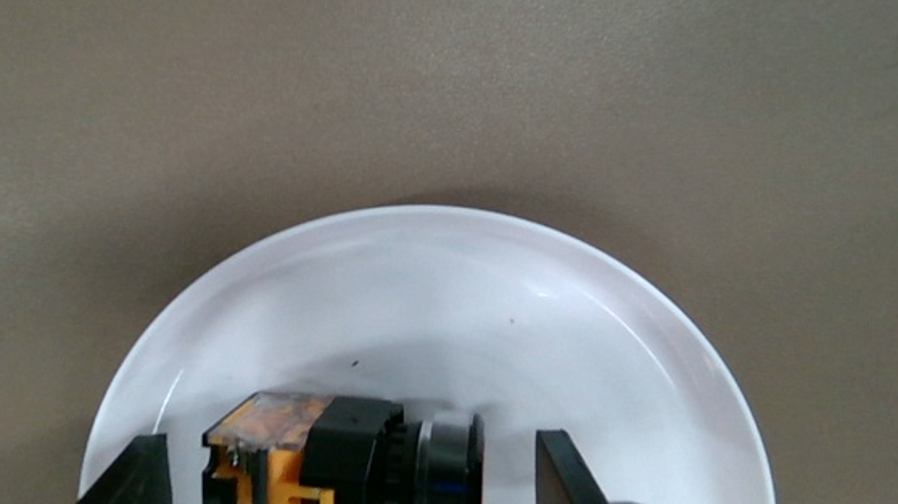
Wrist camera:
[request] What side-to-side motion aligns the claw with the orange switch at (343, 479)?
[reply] 0.001 m left
